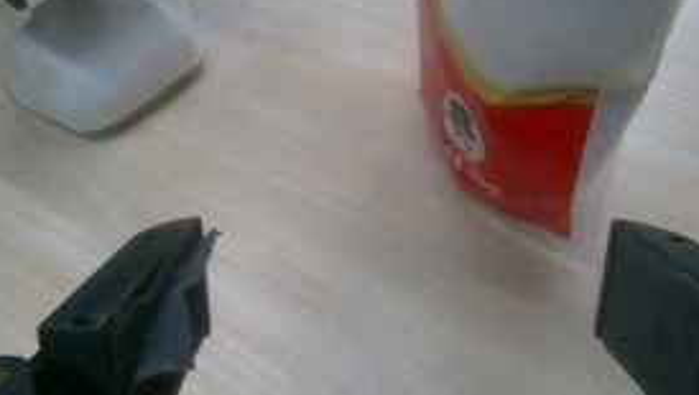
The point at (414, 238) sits 19.1 centimeters from the camera.
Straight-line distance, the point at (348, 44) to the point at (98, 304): 22.7 centimeters.
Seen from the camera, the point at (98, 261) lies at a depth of 19.7 centimeters.
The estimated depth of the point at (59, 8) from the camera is 20.2 centimeters.
